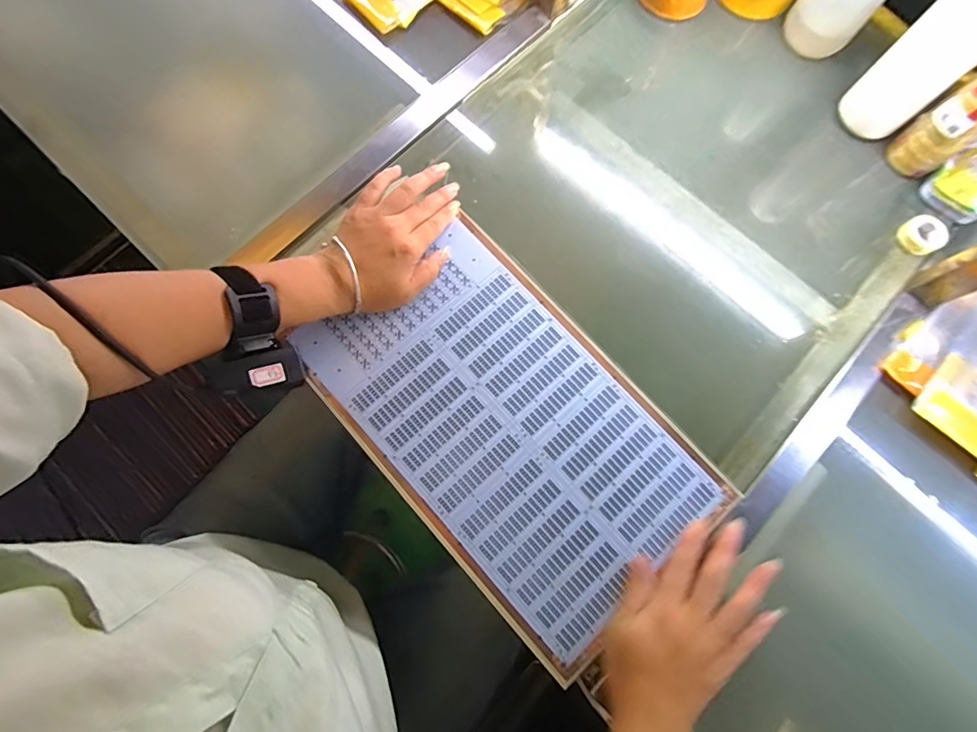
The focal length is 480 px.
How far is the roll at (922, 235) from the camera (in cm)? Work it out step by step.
Endpoints: (894, 235), (950, 235)
Physical size ≈ 5.8 cm
Size in pixels = 950 − 894 = 56 px
Depth = focal length × physical size ÷ size in pixels = 480 × 5.8 ÷ 56 = 49.7 cm
